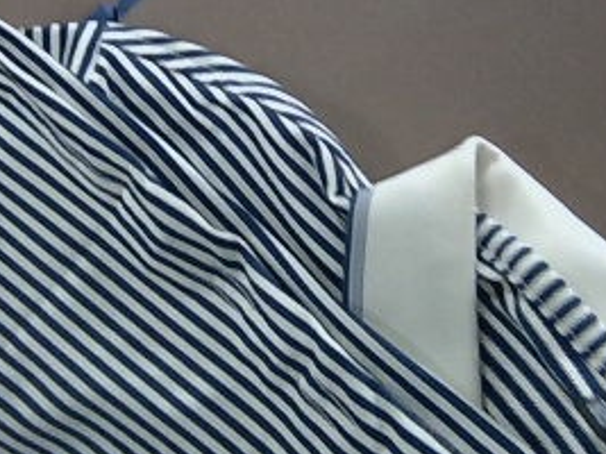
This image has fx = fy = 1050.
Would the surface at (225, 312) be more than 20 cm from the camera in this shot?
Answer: yes
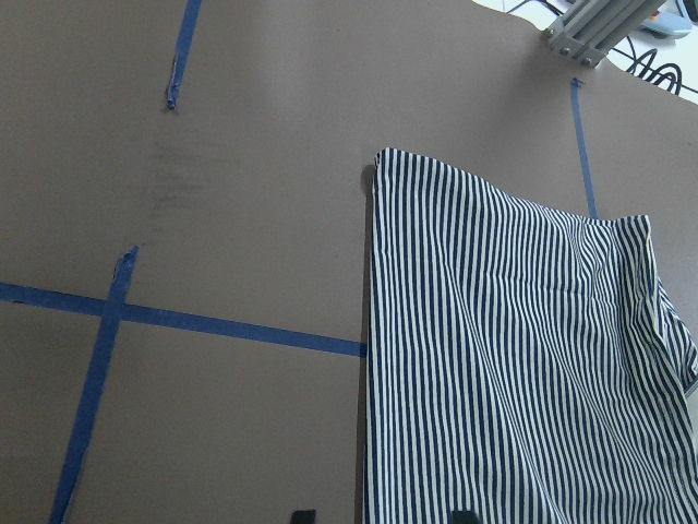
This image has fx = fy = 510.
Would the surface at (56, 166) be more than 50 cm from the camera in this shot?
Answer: no
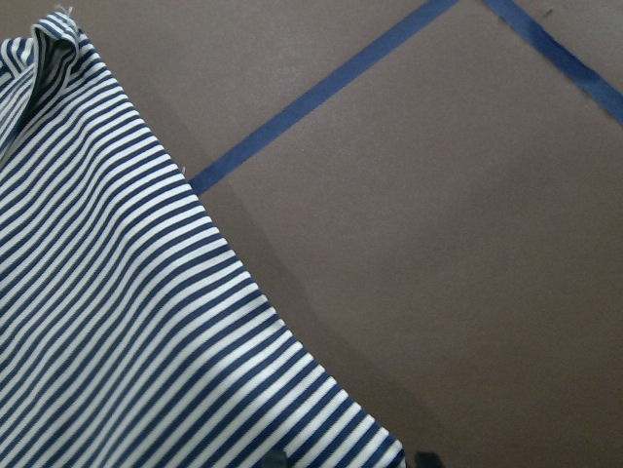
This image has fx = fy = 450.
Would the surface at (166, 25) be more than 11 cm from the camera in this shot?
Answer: yes
